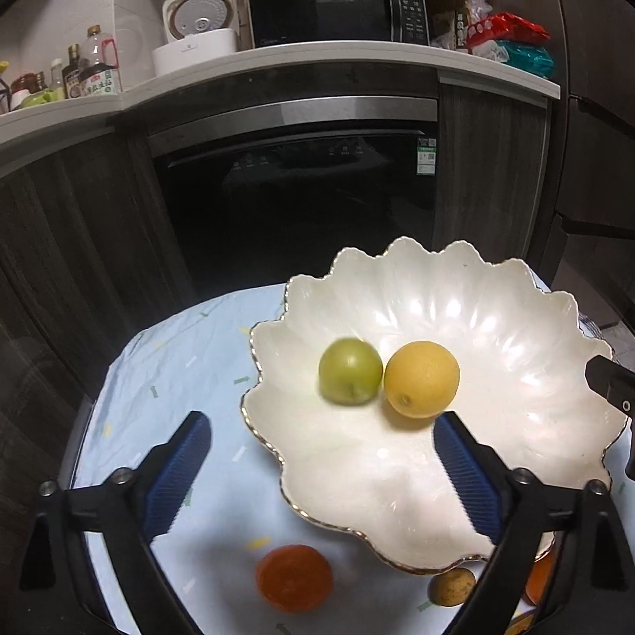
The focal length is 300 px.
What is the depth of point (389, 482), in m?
0.181
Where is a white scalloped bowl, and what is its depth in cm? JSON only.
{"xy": [362, 470], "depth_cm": 18.9}
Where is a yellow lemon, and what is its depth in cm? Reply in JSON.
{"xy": [421, 373], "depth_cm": 18.8}
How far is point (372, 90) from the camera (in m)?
0.431
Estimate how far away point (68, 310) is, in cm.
30.2
